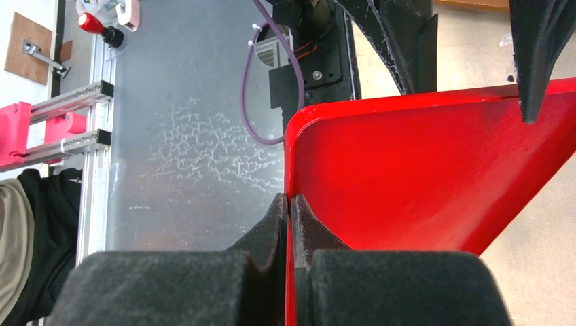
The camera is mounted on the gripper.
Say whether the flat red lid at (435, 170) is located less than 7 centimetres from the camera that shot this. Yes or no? no
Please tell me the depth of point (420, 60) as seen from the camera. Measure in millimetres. 157
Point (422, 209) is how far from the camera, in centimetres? 18.7
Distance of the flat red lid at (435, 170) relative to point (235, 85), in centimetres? 40.6
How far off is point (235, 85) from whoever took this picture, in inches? 19.8
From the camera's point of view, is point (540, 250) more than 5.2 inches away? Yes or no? yes
